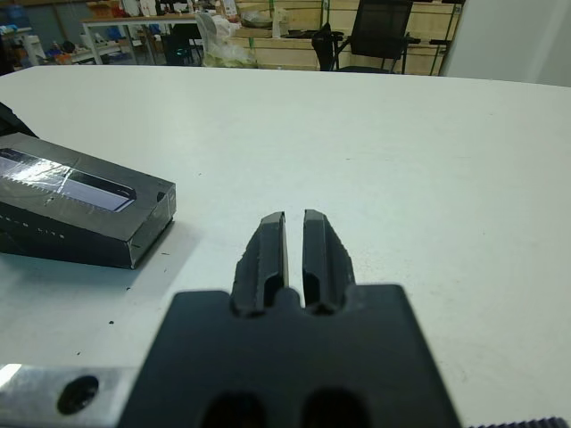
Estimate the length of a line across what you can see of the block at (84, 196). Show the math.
Actual span ~ 6.8 cm
Opposite edges: (76, 262), (90, 156)
Span in pixels = sqrt((90 - 76)**2 + (262 - 156)**2) = 107 px
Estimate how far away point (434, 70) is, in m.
2.284
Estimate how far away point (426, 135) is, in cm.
31.0
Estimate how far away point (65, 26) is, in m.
3.230
